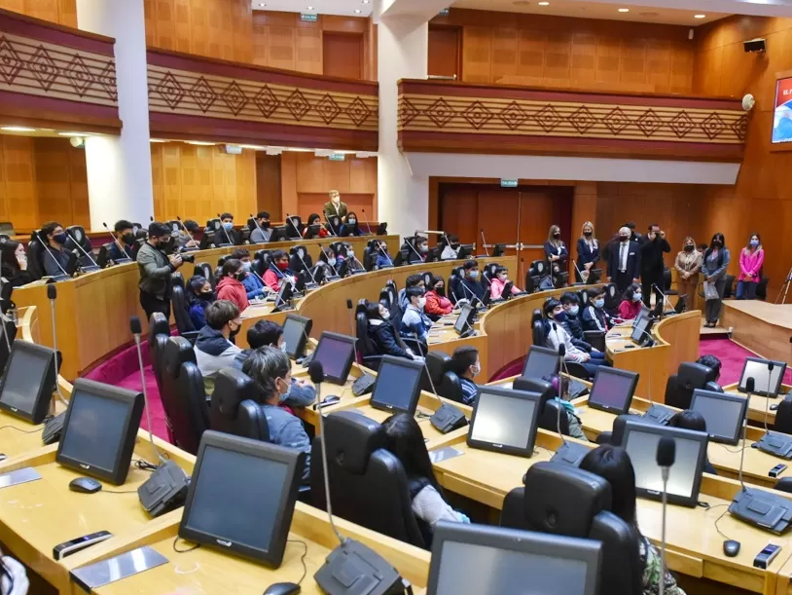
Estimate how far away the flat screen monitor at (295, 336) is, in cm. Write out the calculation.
Opposite edges: (300, 314), (290, 356)
Physical size ≈ 34.6 cm
Size in the image = √((300 - 290)² + (356 - 314)²) = 43 px
Focal length ≈ 860 px
Depth = focal length × physical size / size in the image = 860 × 34.6 / 43 = 692.0 cm
